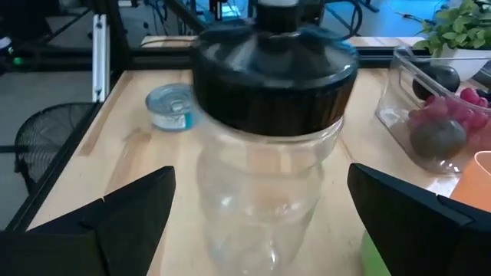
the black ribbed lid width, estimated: 1.4 in
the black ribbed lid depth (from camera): 3.1 in
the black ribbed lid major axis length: 2.3 in
